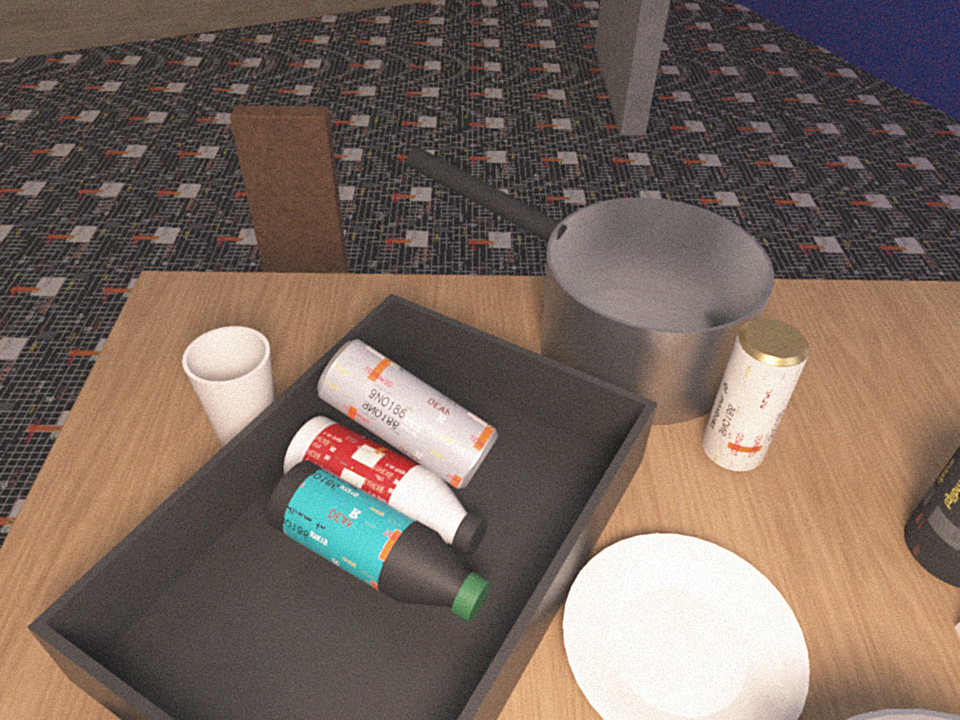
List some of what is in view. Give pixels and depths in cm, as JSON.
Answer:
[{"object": "plate", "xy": [683, 635], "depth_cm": 54.7}, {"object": "can", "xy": [754, 393], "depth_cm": 59.2}]

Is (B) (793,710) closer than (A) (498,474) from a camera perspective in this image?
Yes

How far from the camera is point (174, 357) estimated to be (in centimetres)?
74.6

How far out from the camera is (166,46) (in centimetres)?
325.3

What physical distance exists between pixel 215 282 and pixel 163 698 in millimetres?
452

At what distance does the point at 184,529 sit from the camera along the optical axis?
0.556m

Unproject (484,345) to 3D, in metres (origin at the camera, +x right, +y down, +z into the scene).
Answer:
(0.004, -0.013, 0.670)

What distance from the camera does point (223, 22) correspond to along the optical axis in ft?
11.094

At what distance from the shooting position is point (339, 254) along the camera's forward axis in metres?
1.838

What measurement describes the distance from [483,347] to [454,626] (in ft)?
0.777

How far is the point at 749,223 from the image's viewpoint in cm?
237.9

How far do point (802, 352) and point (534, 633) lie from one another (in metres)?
0.284

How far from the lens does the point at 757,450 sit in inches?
25.06

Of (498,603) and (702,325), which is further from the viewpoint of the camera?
(702,325)

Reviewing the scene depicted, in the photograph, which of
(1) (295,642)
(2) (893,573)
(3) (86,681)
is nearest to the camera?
(3) (86,681)

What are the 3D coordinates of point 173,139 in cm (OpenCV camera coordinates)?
(-106.9, -76.9, 268.1)

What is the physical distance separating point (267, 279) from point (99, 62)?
2.866 metres

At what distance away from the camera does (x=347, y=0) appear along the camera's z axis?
354.4cm
